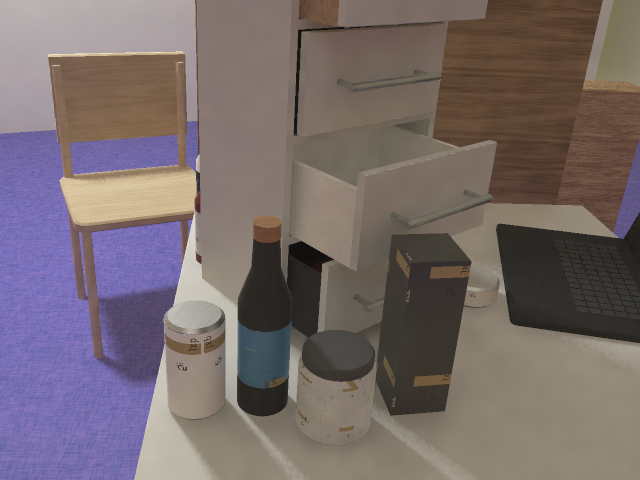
distance camera the jar seen at (335,387)
No need to be exact. Don't use digits.
Sixty-nine centimetres.
Taking the can seen at (195,359) as the reference, how far behind it is the surface at (242,93) in depth? No need to be exact. Don't use digits.
Thirteen centimetres.
How much distance separates the camera from the laptop seen at (572,281)? No need to be exact. Don't use digits.
One hundred eight centimetres.
Depth to the box seen at (421,321), please. No need to be exact. Don't use digits.
Seventy-two centimetres.
Find the distance between the surface at (544,255) and the camera. No need to be exact. Don't use digits.
One hundred sixteen centimetres.
In this picture, how far from the camera is the surface at (301,190)? No need to be exact. Don't use digits.
Eighty-two centimetres.
Find the distance between the surface at (629,237) and the camera. No need to be exact. Don't use digits.
One hundred twenty-three centimetres.
What is the distance between the camera and the surface at (565,281)? No need to be exact. Don't use digits.
One hundred eight centimetres.
